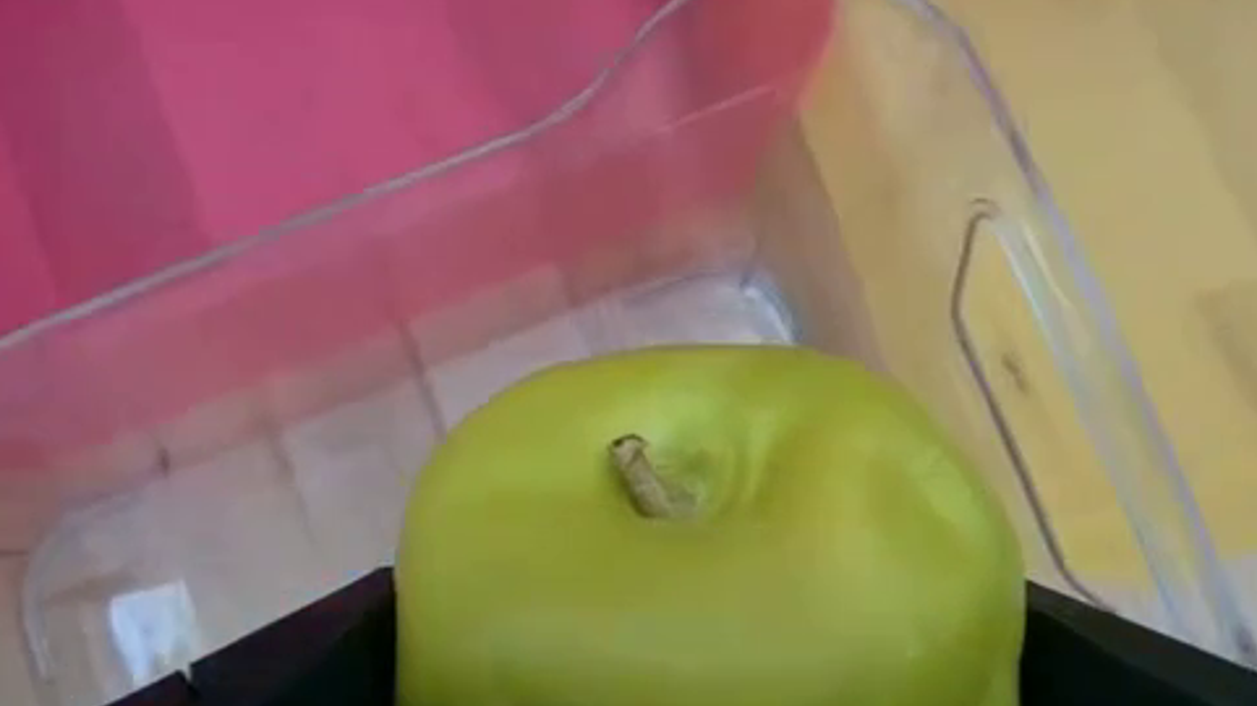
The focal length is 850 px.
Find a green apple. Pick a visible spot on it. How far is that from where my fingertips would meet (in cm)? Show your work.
Where the fingertips would meet: pixel (697, 601), depth ≈ 10.9 cm
Green apple: pixel (709, 670), depth ≈ 7.2 cm
Ahead = object depth - fingertip depth = 7.2 - 10.9 = -3.7 cm
Right of the fingertips ≈ -0.3 cm
Down from the fingertips ≈ 0.0 cm
Total distance = sqrt(ahead^2 + right^2 + down^2) = sqrt((-3.7)^2 + (-0.3)^2 + 0.0^2) = 3.7 cm
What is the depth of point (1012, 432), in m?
0.223
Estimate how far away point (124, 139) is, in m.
0.244
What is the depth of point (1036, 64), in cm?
23.2
